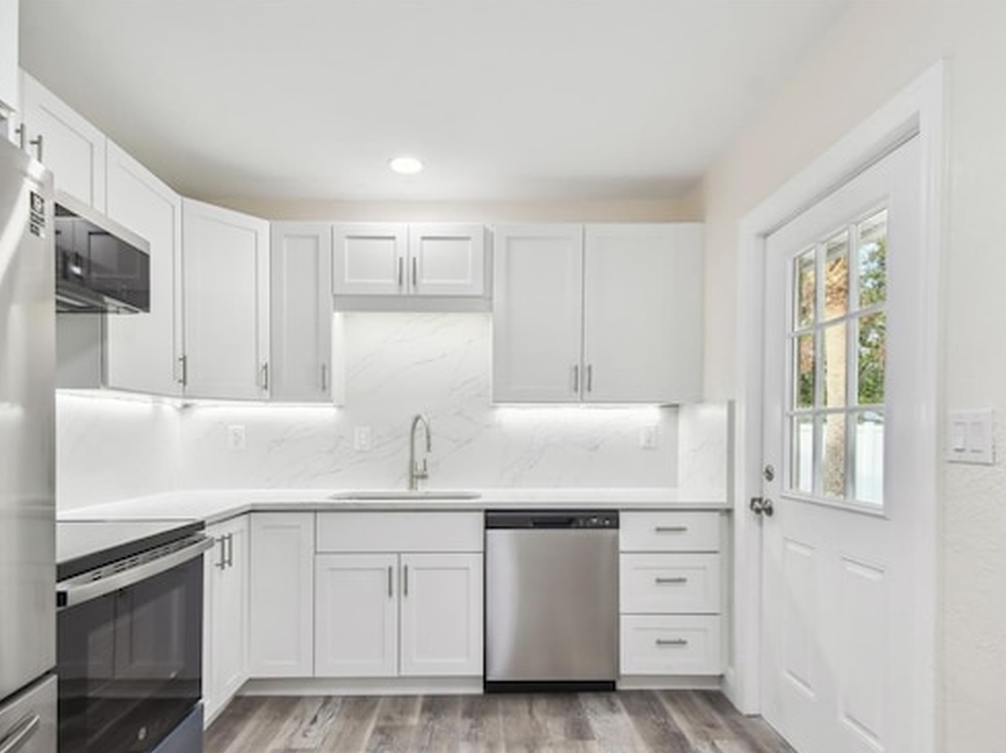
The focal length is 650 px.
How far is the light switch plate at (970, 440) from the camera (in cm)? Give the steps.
Endpoints: (970, 409), (970, 464)
Actual span ~ 12.2 cm
Apparent span = 464 - 409 = 55 px
Distance from the camera = focal length * actual span / apparent span = 650 * 12.2 / 55 = 144.2 cm
